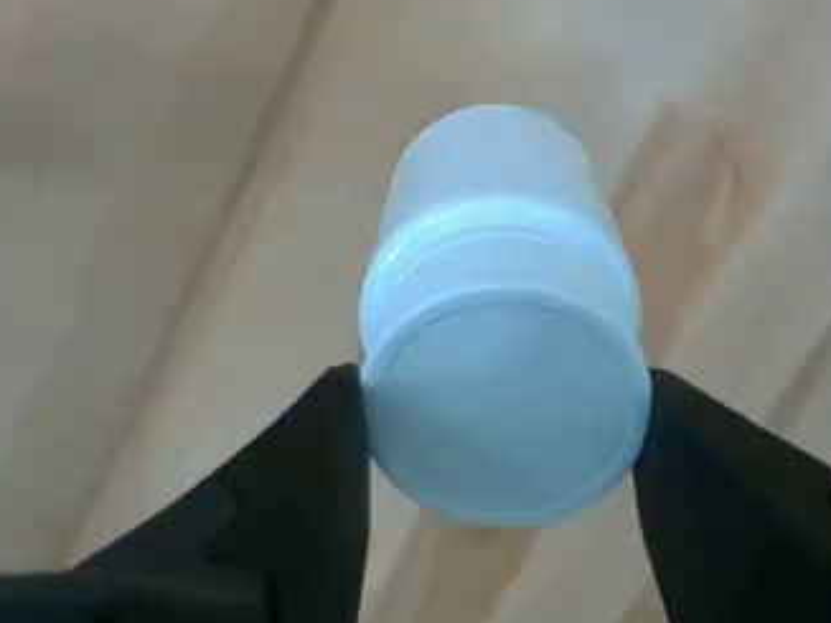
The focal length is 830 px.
Q: Let's figure out how wide the pill bottle at <501, 336> is. Report lengths in cm. Tell me briefly.
A: Around 3.5 centimeters, I'd say.
Q: Along the viewing direction, how far away is the pill bottle at <501, 336> (cm)? Tell me briefly.
A: 9.5 centimeters or so.
